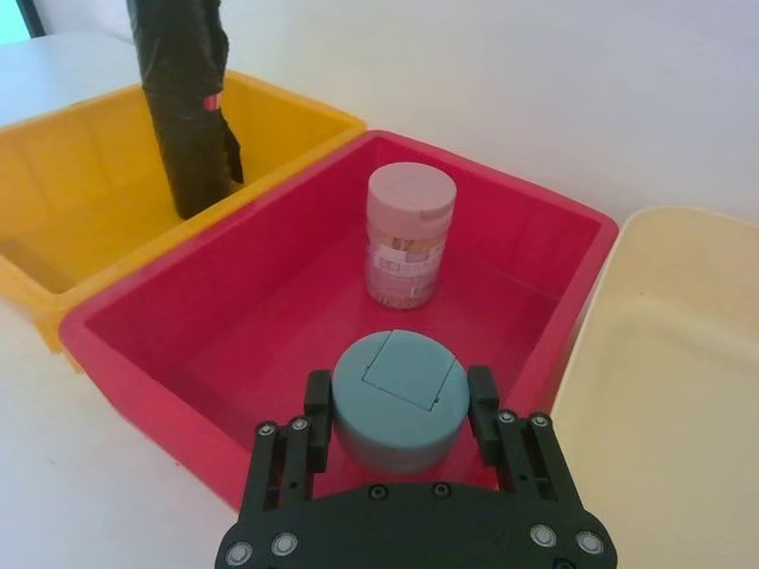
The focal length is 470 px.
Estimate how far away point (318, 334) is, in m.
0.281
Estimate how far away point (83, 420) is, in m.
0.233
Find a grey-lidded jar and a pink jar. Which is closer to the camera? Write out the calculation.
Grey-lidded jar: pixel (394, 400), depth: about 16.6 cm
Pink jar: pixel (408, 235), depth: about 25.4 cm
Depths: 16.6 < 25.4
Closer to the camera: grey-lidded jar
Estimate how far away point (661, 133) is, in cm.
32.8
